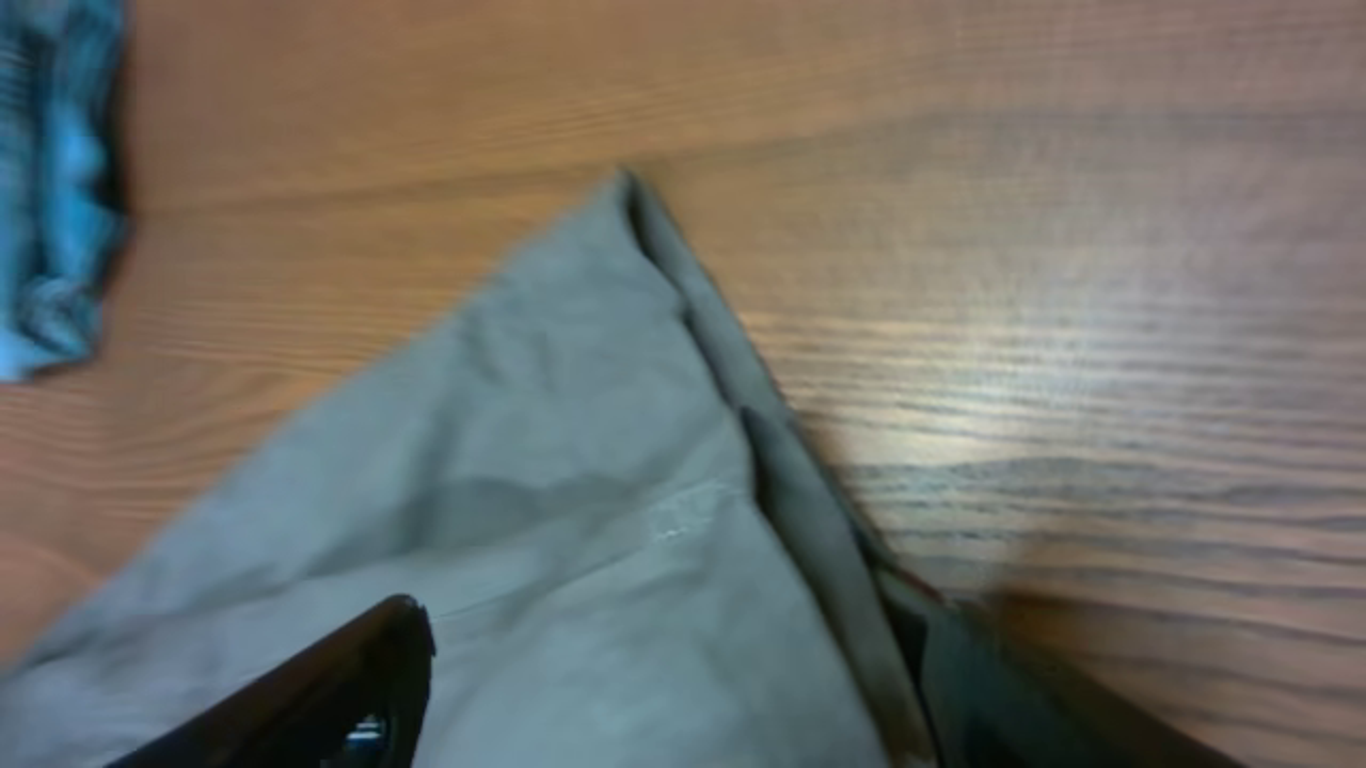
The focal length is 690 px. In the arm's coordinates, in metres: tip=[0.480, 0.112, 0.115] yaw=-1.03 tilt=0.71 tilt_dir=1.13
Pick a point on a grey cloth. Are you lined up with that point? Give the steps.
Grey cloth: pixel (551, 476)
Spot straight below the gripper: (850, 556)
Error right in the image ≈ -0.105 m
Error up in the image ≈ 0.022 m
Image right, in the arm's axes = (cos(yaw), sin(yaw)) = (cos(-1.03), sin(-1.03)) = (0.515, -0.857)
Image up, in the arm's axes = (-sin(yaw), cos(yaw)) = (0.857, 0.515)
Move = error right × image right + error up × image up = -0.105 × (0.515, -0.857) + 0.022 × (0.857, 0.515) = (-0.035, 0.101) m
New position = tip + move = (0.480, 0.112) + (-0.035, 0.101) = (0.445, 0.213) m
Distance to move = √((-0.035)² + 0.101²) = 0.107 m
Lined up (within 0.02 m)? 0.107 ≥ 0.02, so no
